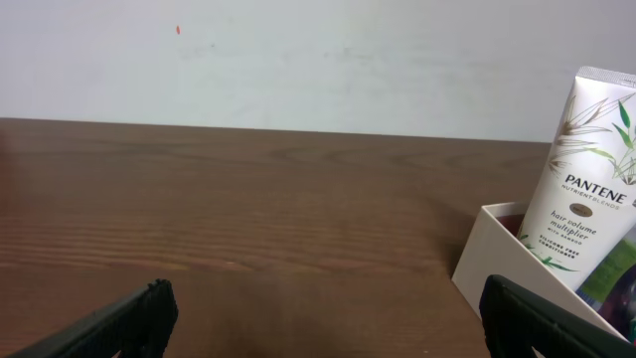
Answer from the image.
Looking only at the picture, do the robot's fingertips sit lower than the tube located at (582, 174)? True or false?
True.
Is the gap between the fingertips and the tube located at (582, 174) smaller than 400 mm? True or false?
True.
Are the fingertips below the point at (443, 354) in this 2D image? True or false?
False.
